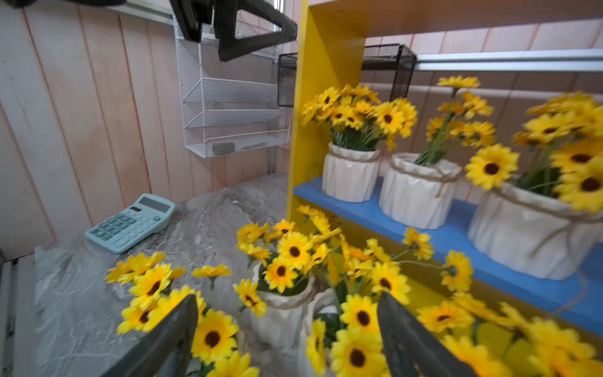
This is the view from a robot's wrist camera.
The depth of the spot at pixel column 202, row 169 is 27.7 inches.
In camera coordinates, the spot at pixel column 61, row 324 has a depth of 11.3 inches.
In the comparison between the spot at pixel column 360, row 150 and the spot at pixel column 207, row 251, the closer to the camera is the spot at pixel column 360, row 150.
Between the spot at pixel column 106, row 137 and the spot at pixel column 78, row 43, the more distant from the lens is the spot at pixel column 106, row 137.
The photo places the spot at pixel column 444, row 13 at a depth of 11.9 inches.
Measured point to point, the spot at pixel column 444, row 13 and the spot at pixel column 61, row 324 are 26.5 inches apart.
